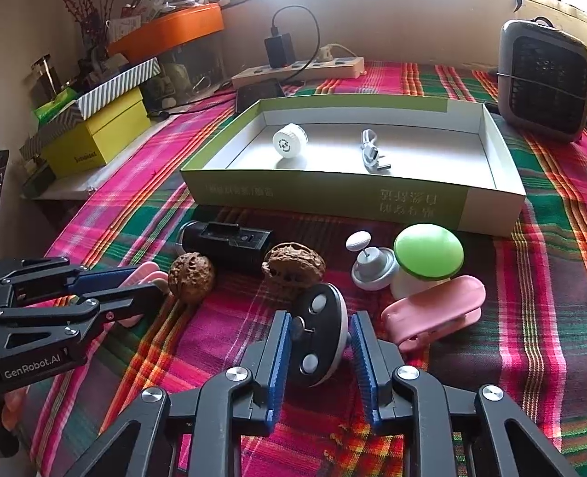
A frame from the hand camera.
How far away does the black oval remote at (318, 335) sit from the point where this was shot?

Approximately 4.2in

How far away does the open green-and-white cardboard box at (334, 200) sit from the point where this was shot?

Approximately 6.8in

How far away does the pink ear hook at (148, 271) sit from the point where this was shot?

Approximately 6.8in

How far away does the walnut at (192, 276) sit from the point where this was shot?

Approximately 6.0in

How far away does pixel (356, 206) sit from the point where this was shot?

Approximately 6.8in

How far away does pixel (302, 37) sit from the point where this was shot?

Approximately 20.6in

